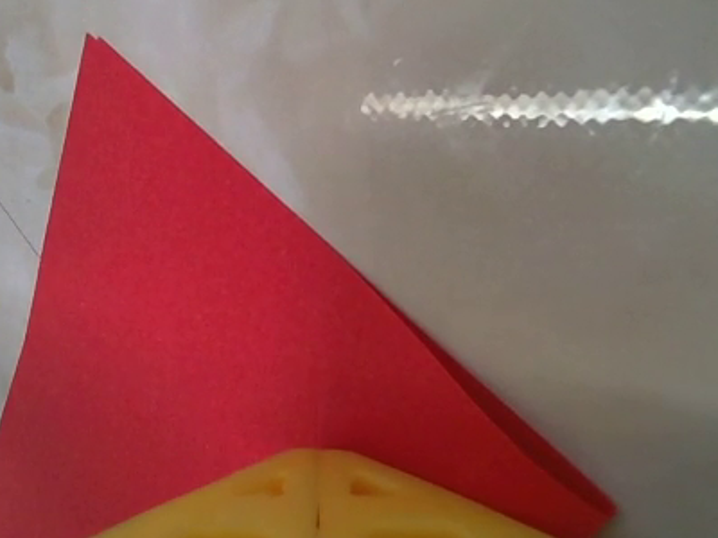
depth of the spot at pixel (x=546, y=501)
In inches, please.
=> 3.0
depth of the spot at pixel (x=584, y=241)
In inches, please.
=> 2.7
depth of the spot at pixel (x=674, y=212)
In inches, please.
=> 2.5
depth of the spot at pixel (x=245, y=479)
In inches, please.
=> 3.2
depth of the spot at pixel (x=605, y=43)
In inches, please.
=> 2.5
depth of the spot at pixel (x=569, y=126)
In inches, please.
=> 2.6
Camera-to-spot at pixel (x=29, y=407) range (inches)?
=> 5.8
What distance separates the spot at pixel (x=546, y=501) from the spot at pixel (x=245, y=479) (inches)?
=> 1.3
